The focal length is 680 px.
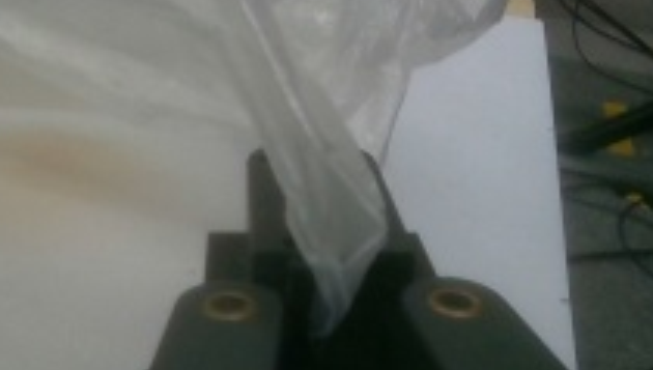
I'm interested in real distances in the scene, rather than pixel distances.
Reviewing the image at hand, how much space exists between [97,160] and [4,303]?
0.095m

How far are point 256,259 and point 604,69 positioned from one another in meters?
1.758

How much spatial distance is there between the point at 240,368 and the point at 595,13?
1.862 m

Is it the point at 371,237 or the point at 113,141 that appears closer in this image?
the point at 371,237

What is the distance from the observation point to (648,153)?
1.471m

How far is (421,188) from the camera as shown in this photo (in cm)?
35.4

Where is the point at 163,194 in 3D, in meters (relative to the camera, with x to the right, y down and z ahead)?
(-0.082, 0.005, 0.332)

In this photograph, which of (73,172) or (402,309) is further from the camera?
(73,172)

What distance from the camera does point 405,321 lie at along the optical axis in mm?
72

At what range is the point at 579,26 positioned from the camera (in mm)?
1785

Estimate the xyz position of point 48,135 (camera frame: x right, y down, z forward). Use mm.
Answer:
(-152, -27, 354)

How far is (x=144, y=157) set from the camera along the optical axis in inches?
13.71

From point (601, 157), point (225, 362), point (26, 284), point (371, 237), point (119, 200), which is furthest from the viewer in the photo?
point (601, 157)

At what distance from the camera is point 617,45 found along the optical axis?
177.1 centimetres

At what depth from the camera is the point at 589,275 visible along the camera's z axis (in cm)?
122.5

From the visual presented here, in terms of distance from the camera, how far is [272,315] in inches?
2.78

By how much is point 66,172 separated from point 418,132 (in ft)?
0.631
